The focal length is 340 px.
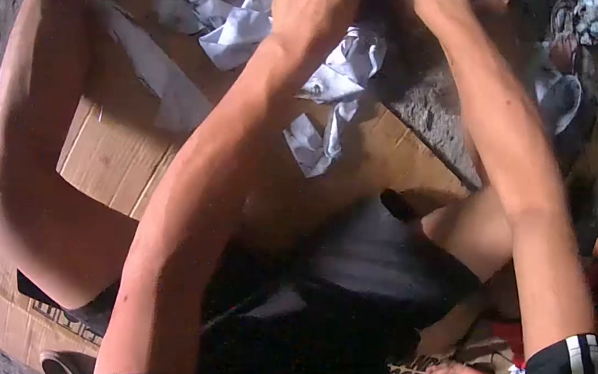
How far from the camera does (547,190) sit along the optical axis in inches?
9.61

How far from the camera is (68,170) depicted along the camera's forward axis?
426 millimetres

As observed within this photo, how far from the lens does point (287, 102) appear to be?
1.625 ft

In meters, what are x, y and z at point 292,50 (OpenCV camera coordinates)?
(-0.007, -0.119, 0.279)

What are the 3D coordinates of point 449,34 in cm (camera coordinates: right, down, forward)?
(15.0, -15.5, 29.2)

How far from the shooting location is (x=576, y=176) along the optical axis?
2.466 feet

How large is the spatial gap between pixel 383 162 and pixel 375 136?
0.04 m

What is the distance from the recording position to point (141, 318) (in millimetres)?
207

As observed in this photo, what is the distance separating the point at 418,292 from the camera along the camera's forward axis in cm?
49.6

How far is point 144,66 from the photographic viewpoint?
16.17 inches

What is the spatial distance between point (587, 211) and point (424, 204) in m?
0.65

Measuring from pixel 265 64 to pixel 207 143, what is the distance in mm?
85

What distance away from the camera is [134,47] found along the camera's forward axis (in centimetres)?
40.0

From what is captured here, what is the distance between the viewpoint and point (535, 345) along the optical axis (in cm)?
20.1

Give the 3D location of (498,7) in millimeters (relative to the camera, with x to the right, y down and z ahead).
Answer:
(334, -306, 442)
